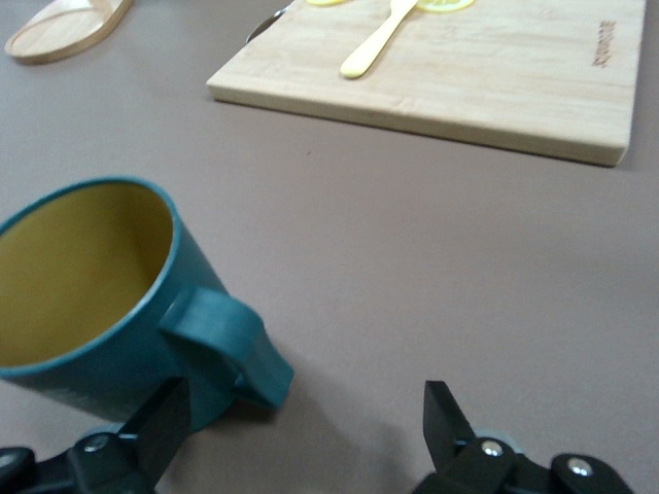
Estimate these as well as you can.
In the plane normal to the approach direction, the tool must move to align with the cup at pixel (115, 306) by 4.0in to the left and 1.2in up.
For the fingertips to be even with the cup at pixel (115, 306), the arm must advance 1.6in.
